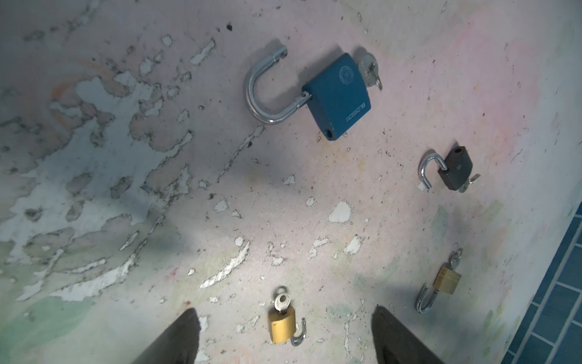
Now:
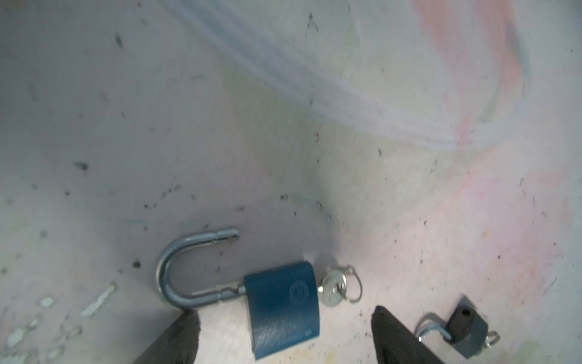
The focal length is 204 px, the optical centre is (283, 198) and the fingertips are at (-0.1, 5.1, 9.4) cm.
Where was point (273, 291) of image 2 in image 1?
[329, 79]
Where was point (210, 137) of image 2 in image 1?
out of view
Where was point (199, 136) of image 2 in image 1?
out of view
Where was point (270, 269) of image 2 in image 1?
[324, 69]
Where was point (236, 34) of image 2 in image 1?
out of view
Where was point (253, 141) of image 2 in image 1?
out of view
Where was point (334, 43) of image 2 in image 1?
out of view
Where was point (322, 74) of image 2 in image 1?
out of view
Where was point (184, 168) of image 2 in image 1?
out of view
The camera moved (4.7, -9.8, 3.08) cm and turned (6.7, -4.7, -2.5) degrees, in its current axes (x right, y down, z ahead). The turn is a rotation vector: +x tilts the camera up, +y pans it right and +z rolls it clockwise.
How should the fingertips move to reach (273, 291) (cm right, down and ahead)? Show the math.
In image 1: (329, 79)
Lens distortion: small, but non-square pixels can throw off triangulation
Depth by eye ≈ 9.8 cm
Right of the camera ≈ -0.5 cm
Down from the camera ≈ 4.1 cm
From the fingertips = (right, down, depth) − fingertips = (-0.5, 4.1, 9.8) − (-0.1, 5.1, 9.4) = (-0.4, -1.0, 0.4) cm
Between the fingers? maybe
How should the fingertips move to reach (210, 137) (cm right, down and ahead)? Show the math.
In image 1: out of view, so can't triangulate
Depth by eye ≈ 9.0 cm
Right of the camera ≈ -3.2 cm
Down from the camera ≈ -2.5 cm
From the fingertips = (right, down, depth) − fingertips = (-3.2, -2.5, 9.0) − (-0.1, 5.1, 9.4) = (-3.1, -7.6, -0.4) cm
Between the fingers? no
